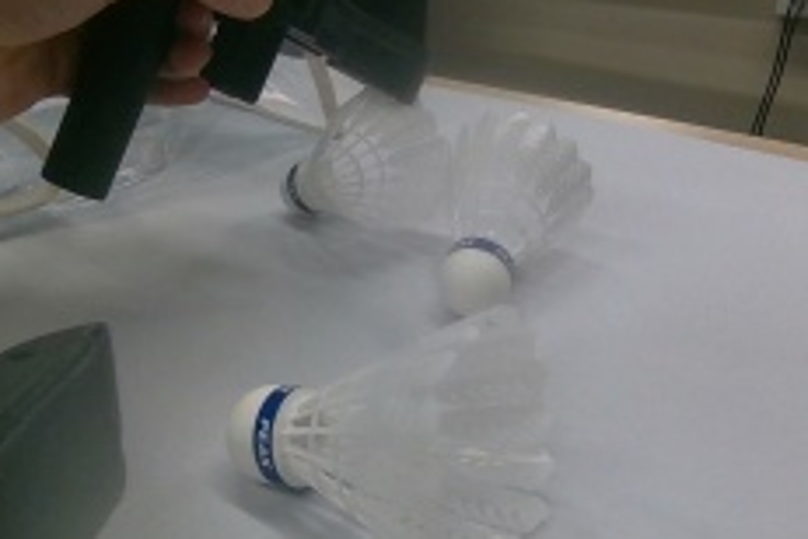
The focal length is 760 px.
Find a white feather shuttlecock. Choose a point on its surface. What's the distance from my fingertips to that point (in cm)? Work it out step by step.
Where the fingertips would meet: pixel (468, 344), depth ≈ 11.2 cm
White feather shuttlecock: pixel (519, 187), depth ≈ 28.6 cm
Ahead = object depth - fingertip depth = 28.6 - 11.2 = 17.4 cm
Right of the fingertips ≈ 3.3 cm
Down from the fingertips ≈ -4.9 cm
Distance = √(ahead² + right² + down²) = √(17.4² + 3.3² + (-4.9)²) = 18.4 cm
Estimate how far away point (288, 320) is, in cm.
27.8
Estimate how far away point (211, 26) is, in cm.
27.4
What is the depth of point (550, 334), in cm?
26.8
